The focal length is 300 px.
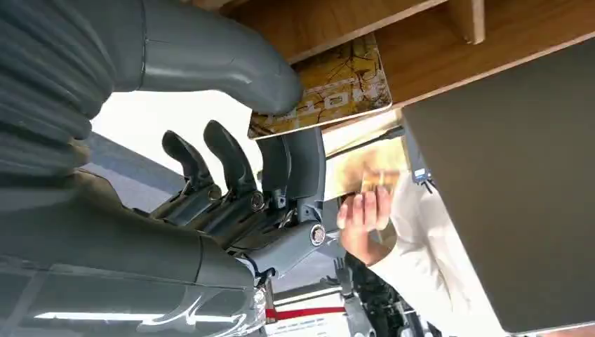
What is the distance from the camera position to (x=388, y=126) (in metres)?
0.374

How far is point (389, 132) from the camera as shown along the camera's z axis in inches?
15.10

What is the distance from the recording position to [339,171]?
0.443 m

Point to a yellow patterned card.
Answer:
(330, 88)

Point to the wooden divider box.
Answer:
(435, 43)

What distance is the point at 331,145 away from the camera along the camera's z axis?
1.295 feet

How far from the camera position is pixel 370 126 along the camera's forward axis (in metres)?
0.367
